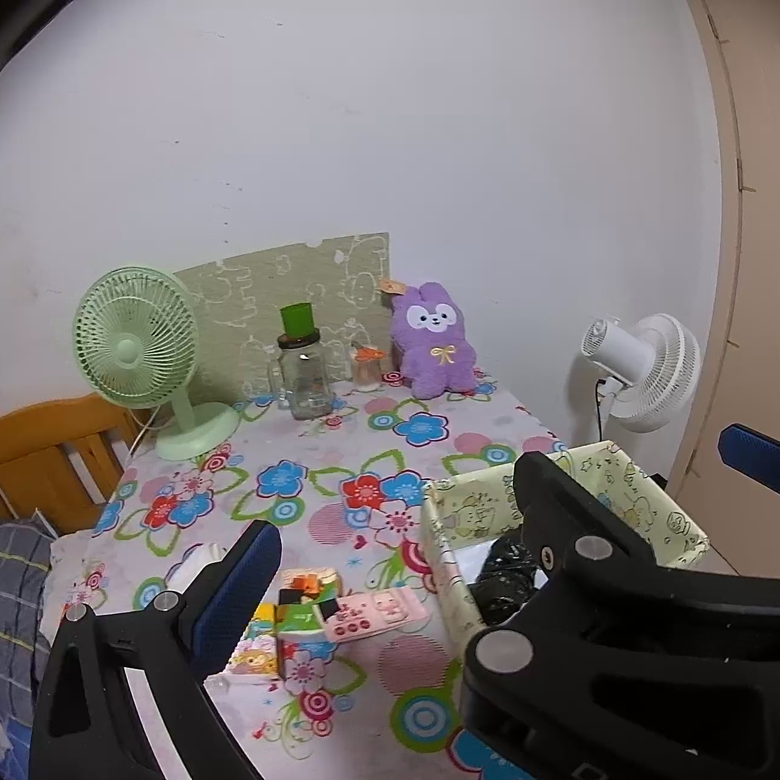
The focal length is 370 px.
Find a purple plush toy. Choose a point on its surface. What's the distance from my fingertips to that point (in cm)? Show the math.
Where the fingertips would meet: at (427, 515), depth ≈ 13.1 cm
Purple plush toy: at (439, 359), depth ≈ 61.9 cm
Forward = object depth - fingertip depth = 61.9 - 13.1 = 48.8 cm
Right of the fingertips ≈ 1.9 cm
Down from the fingertips ≈ -13.6 cm
Distance = √(forward² + right² + down²) = √(48.8² + 1.9² + (-13.6)²) = 50.7 cm
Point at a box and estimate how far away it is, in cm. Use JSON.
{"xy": [472, 507], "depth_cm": 31.4}
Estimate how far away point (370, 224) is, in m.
0.605
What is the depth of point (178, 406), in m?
0.528
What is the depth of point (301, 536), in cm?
37.6
